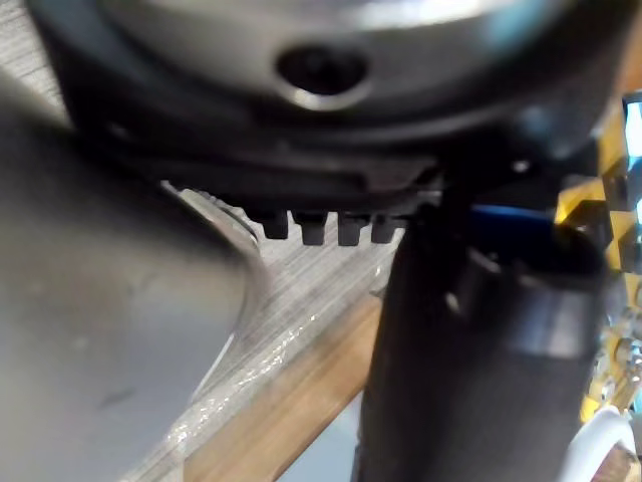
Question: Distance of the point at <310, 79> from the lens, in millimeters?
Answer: around 45 mm

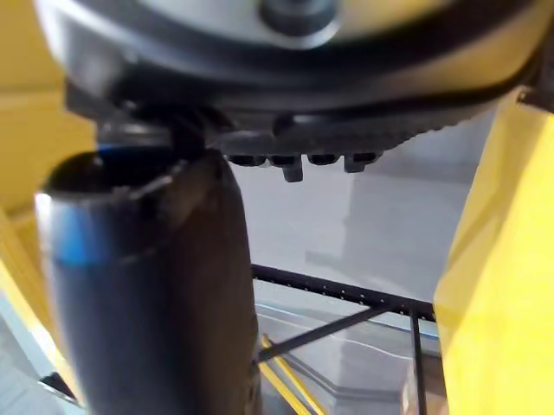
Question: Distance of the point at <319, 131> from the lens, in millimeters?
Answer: around 60 mm

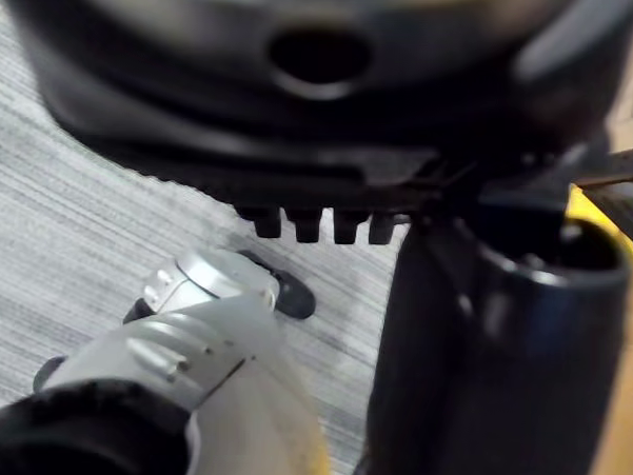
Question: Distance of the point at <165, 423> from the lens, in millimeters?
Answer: around 72 mm

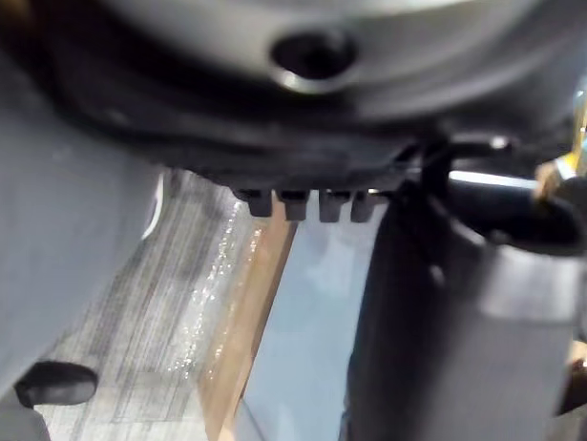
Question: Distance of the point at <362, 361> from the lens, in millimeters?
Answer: around 61 mm

